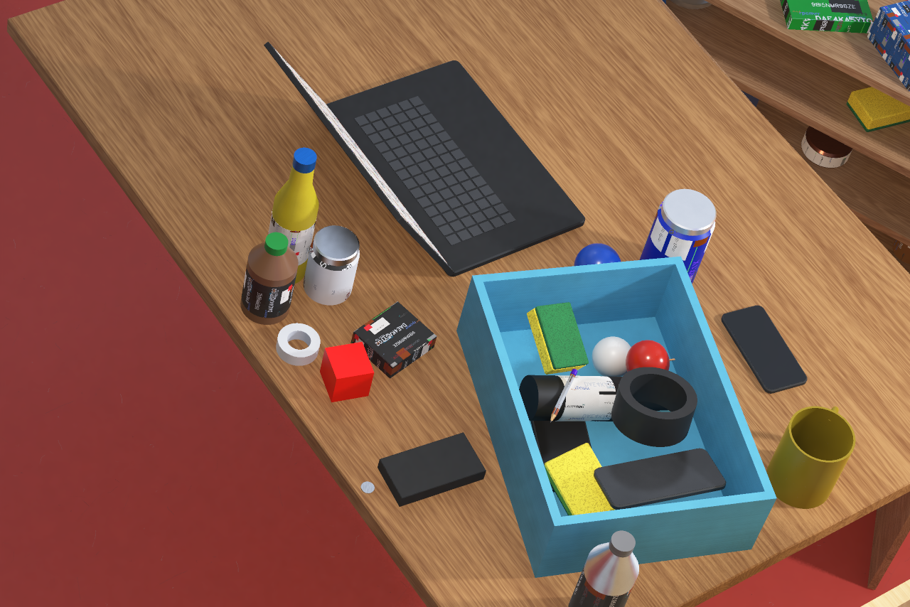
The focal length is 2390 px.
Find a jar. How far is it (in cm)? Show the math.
Pixel: (331, 265)
Opposite edges: (324, 304), (339, 226)
Size in the image = sqrt((339 - 324)^2 + (304 - 226)^2) = 79 px
Actual size: about 11.1 cm
Depth = focal length * actual size / size in the image = 2390 * 11.1 / 79 = 335.8 cm
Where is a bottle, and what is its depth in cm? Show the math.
Pixel: (269, 281)
Opposite edges: (245, 274), (294, 282)
Size in the image = sqrt((294 - 245)^2 + (282 - 274)^2) = 50 px
Actual size: about 6.6 cm
Depth = focal length * actual size / size in the image = 2390 * 6.6 / 50 = 315.5 cm
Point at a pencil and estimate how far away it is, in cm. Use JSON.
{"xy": [563, 394], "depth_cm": 311.8}
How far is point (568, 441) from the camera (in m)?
3.167
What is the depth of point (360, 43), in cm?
357.9
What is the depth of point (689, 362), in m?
3.232
